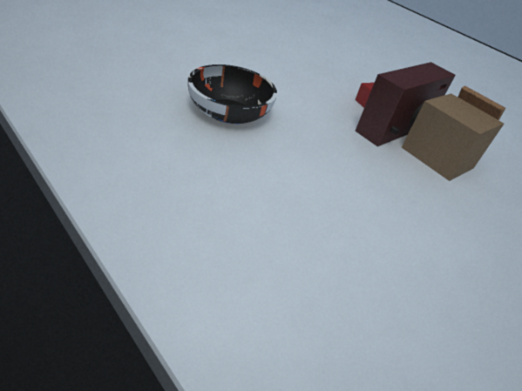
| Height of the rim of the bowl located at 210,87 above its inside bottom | 2.9cm |
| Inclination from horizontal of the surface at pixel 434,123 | 90° |
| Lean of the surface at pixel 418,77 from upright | 90° |
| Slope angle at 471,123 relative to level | 1° |
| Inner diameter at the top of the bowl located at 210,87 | 8.3cm |
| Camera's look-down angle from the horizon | 40° |
